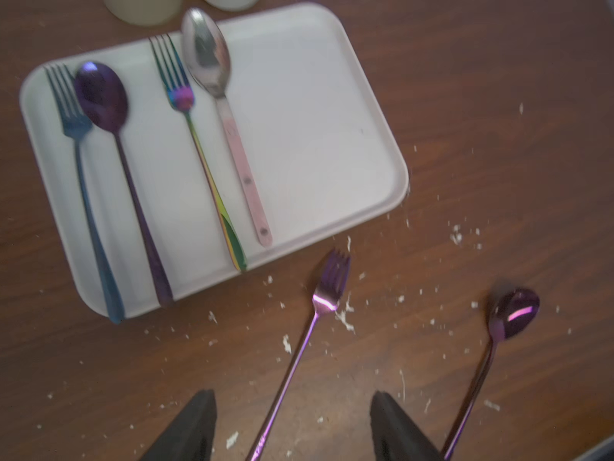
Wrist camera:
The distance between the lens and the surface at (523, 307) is 10.6 inches.
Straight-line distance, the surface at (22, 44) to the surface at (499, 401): 22.7 inches.
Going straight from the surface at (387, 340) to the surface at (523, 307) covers 5.6 inches.
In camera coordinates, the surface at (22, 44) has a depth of 9.5 inches.
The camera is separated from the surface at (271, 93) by 11.4 inches.
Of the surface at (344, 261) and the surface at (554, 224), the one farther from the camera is the surface at (554, 224).
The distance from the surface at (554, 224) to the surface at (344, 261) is 10.9 inches.
